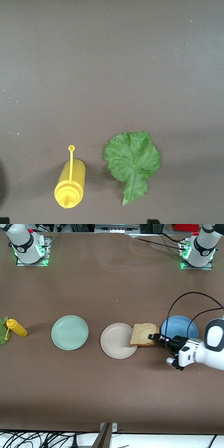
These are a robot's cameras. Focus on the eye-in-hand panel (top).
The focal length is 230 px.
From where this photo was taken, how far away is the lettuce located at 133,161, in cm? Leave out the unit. 50.6
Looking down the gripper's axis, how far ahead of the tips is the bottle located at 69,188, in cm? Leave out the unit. 20.4
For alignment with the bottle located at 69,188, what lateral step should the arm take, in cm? left by 2.9
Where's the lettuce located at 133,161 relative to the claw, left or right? right
